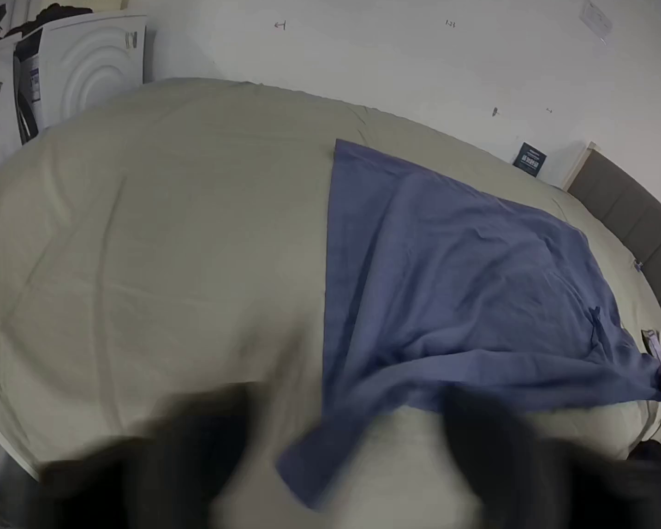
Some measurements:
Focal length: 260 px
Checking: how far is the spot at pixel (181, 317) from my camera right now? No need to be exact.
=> It's roughly 18 centimetres from the lens.
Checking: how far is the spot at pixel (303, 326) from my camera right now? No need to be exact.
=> It's roughly 20 centimetres from the lens.
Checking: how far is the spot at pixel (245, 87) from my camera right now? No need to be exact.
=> It's roughly 77 centimetres from the lens.
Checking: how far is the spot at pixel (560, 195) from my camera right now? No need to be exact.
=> It's roughly 81 centimetres from the lens.
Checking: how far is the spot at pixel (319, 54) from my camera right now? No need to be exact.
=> It's roughly 83 centimetres from the lens.
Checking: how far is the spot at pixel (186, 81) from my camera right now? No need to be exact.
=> It's roughly 77 centimetres from the lens.
